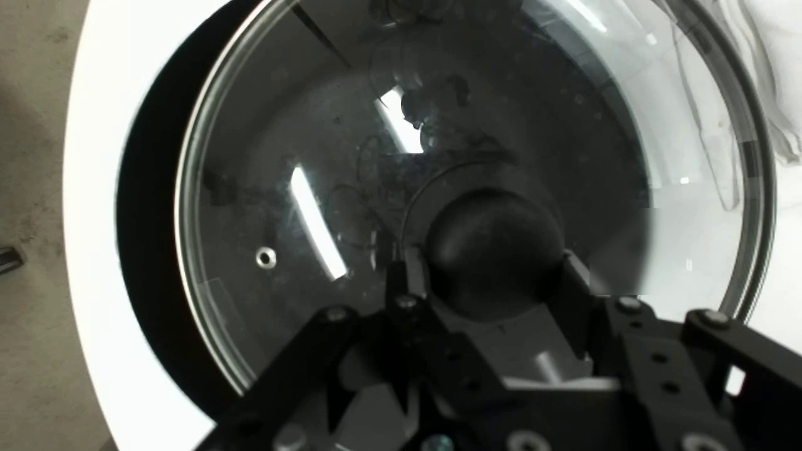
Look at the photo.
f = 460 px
(1) How wide do my fingers need to spread to hold the knob located at column 494, row 228? (in millimetres)
Solution: Around 43 mm.
(2) Estimate the camera's range to the pot located at column 147, row 207. (in millimetres)
Solution: Around 218 mm.
